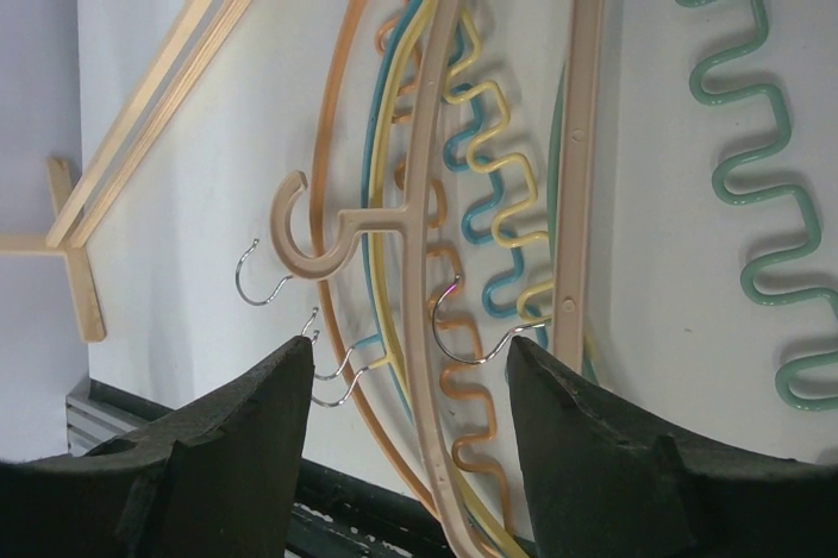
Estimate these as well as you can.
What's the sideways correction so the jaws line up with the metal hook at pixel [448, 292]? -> right: 21 mm
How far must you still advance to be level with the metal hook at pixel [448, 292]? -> roughly 115 mm
